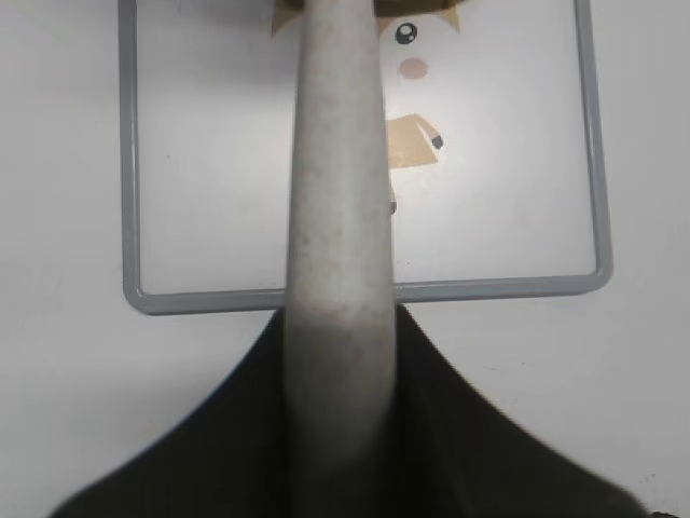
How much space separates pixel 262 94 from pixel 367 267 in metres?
0.175

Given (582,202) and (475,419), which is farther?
(582,202)

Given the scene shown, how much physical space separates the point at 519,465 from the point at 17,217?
249 mm

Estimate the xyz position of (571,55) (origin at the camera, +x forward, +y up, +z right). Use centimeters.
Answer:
(25.1, 8.6, 10.6)

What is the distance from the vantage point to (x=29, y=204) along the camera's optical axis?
0.242 m

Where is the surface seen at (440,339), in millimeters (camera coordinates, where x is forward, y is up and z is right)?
(246, -47, 43)

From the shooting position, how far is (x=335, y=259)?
0.089 metres

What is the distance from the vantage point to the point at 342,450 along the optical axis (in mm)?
87

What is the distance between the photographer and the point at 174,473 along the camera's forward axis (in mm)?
62

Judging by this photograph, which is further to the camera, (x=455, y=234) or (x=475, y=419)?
(x=455, y=234)

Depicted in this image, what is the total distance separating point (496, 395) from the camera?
0.244 metres

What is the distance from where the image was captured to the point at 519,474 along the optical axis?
0.061 metres

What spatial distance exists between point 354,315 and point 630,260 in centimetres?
20.8

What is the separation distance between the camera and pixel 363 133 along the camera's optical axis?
0.311ft

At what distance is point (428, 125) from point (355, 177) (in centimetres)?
16.4

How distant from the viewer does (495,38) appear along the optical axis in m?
0.250

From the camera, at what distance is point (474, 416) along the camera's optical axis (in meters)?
0.076

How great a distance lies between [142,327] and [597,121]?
0.230 meters

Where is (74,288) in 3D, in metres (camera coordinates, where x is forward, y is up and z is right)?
(0.241, -0.022, -0.123)

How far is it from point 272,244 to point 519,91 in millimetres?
135
